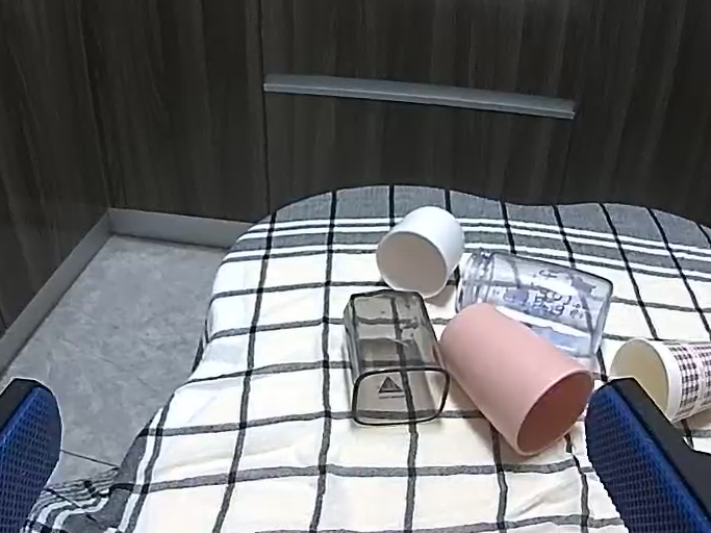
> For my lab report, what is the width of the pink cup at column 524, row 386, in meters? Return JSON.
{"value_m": 0.066}
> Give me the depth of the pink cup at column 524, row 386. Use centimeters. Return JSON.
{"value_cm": 39.5}
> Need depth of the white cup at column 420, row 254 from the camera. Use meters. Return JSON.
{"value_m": 0.551}
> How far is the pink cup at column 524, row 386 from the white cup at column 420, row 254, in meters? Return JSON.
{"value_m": 0.179}
